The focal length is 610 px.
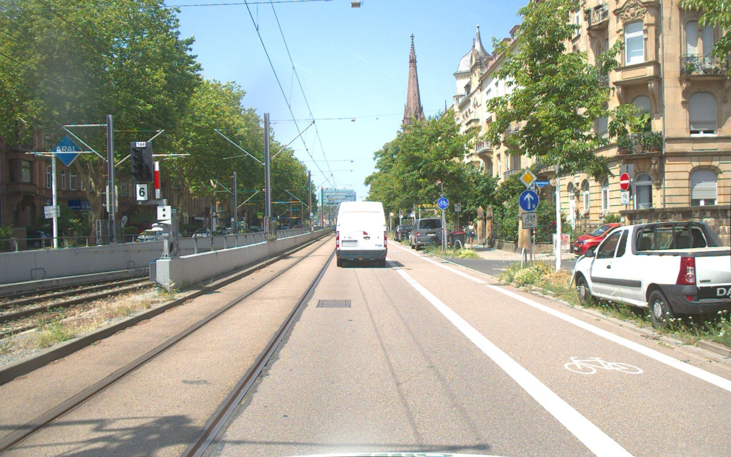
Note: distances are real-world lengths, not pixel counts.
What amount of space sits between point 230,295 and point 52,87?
33.0m

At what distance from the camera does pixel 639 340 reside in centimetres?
853

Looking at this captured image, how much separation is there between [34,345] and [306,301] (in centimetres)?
600

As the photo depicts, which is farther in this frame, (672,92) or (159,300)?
(672,92)

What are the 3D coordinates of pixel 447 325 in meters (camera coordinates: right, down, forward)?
(1.20, 1.52, 9.70)

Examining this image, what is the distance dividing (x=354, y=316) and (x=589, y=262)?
4.74 meters

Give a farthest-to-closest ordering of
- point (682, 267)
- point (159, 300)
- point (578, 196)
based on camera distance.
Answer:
point (578, 196) → point (159, 300) → point (682, 267)

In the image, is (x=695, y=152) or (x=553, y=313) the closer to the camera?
(x=553, y=313)

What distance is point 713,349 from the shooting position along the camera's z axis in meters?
7.73

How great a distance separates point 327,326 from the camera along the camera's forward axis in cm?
966

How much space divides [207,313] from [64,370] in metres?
4.63

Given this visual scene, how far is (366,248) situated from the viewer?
23.5 meters

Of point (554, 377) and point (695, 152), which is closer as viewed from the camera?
point (554, 377)

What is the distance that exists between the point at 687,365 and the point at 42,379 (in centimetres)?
700

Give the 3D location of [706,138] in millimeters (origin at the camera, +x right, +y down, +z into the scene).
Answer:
(17156, -4222, 31516)

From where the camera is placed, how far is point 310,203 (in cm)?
6576

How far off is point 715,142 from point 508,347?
29.0m

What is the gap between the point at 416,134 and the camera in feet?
116

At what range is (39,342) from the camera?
7.53 m

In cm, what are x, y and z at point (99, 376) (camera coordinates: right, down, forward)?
(-287, 152, 649)

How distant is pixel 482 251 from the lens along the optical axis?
1324 inches

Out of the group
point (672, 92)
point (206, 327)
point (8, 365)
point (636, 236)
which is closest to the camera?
point (8, 365)

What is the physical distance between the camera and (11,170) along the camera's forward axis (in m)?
57.5
